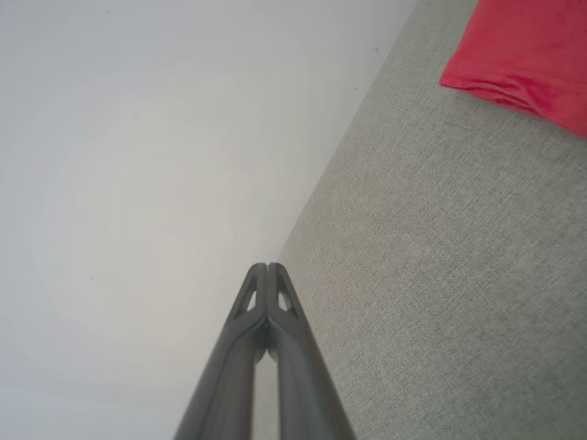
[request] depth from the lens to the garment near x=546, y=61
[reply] Somewhere near 5.7 inches.
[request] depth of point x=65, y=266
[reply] Somewhere near 22.0 inches.
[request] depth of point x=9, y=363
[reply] Somewhere near 24.4 inches.
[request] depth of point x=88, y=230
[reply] Somewhere near 20.8 inches.
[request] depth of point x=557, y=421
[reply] Somewhere near 4.8 inches.
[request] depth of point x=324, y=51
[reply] Somewhere near 19.2 inches.
